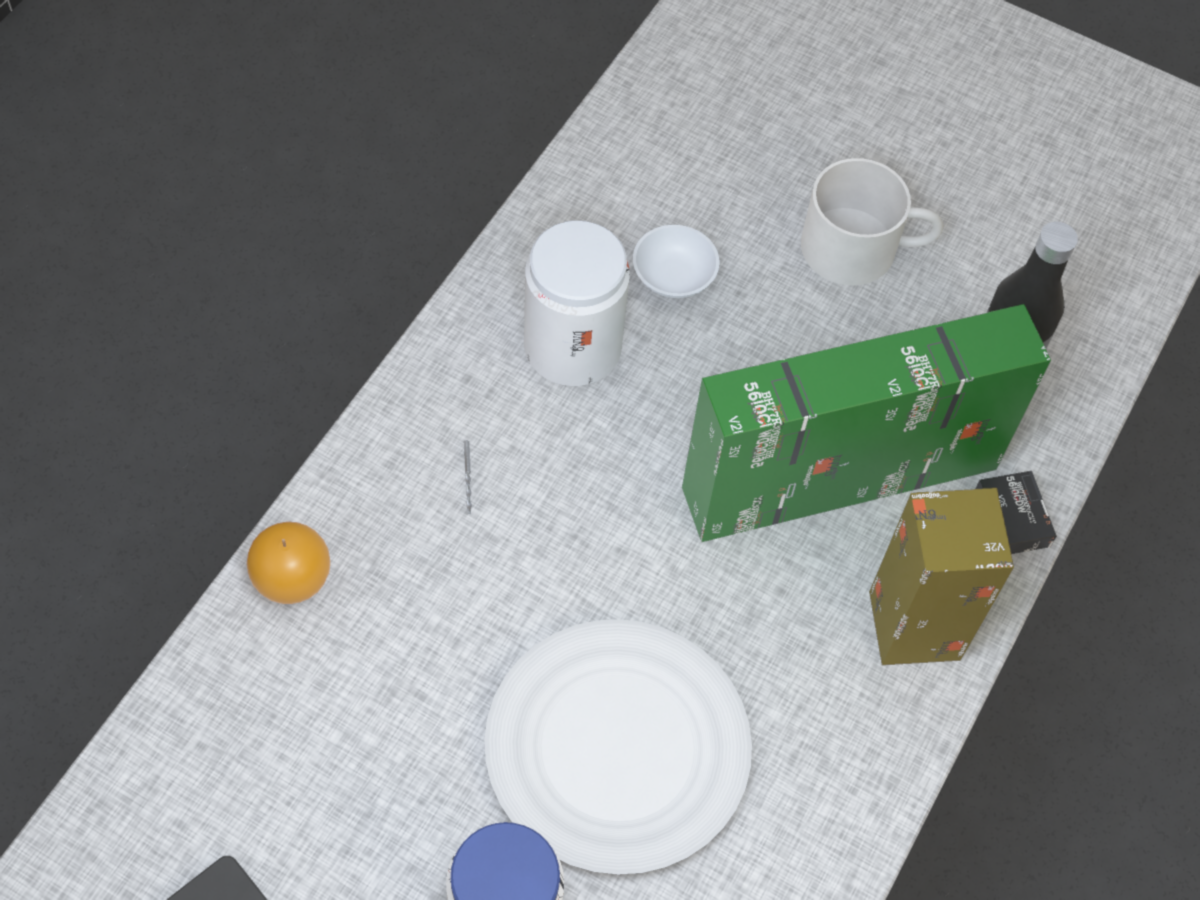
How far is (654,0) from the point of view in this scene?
278.4 centimetres

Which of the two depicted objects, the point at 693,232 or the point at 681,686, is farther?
the point at 693,232

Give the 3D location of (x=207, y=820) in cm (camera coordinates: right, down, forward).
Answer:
(-31.0, 29.2, 141.6)

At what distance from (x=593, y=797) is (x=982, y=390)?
45.5cm

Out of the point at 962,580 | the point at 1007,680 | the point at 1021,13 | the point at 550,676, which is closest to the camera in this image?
the point at 962,580

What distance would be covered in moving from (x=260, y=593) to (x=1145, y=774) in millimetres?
1220

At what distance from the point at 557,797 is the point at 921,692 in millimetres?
318

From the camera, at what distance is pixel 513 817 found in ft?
4.634

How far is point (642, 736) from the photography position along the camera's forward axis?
146.3cm

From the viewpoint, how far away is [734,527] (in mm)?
1549

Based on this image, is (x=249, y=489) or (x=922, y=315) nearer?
(x=922, y=315)

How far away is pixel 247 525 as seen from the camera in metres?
2.306

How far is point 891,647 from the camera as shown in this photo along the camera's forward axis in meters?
1.474

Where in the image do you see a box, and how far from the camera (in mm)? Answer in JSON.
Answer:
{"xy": [940, 575], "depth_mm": 1357}

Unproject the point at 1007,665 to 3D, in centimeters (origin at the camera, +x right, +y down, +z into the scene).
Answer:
(51.3, 27.2, 226.1)

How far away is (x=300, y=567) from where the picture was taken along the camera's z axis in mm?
1464

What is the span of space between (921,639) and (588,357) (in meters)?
0.380

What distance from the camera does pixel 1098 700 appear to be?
2.243m
